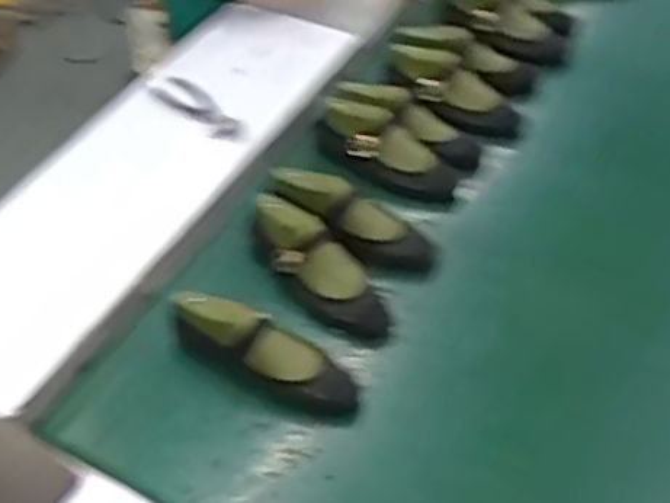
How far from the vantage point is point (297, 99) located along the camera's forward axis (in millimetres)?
1432

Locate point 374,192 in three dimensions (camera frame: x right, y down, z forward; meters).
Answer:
(0.054, -0.081, 1.140)

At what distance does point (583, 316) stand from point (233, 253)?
49.8 centimetres

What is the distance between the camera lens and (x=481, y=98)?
4.163ft

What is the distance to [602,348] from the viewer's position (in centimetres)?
112.8

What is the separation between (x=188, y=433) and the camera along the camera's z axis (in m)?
0.933

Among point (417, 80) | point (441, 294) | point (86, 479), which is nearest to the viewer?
point (86, 479)

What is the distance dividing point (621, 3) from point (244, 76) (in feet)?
2.480

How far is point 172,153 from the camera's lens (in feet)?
4.204

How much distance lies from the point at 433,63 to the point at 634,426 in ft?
1.960

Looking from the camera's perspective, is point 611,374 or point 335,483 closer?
point 335,483

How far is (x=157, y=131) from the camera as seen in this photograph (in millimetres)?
1276

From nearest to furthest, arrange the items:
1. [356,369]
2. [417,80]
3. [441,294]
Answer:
[356,369]
[441,294]
[417,80]

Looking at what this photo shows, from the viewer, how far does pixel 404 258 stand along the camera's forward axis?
1068 mm

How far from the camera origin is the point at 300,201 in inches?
42.07

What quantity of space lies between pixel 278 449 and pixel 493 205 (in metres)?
0.474

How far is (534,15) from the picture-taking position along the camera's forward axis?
4.735 ft

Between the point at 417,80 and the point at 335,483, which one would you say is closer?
the point at 335,483

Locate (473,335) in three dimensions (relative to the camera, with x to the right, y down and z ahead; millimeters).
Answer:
(182, 110, 1091)

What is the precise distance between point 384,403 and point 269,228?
0.263 metres

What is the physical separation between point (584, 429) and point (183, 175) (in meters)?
0.695

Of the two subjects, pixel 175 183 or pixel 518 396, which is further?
pixel 175 183

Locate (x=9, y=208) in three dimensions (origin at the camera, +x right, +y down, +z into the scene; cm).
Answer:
(-56.6, -7.5, 143.2)
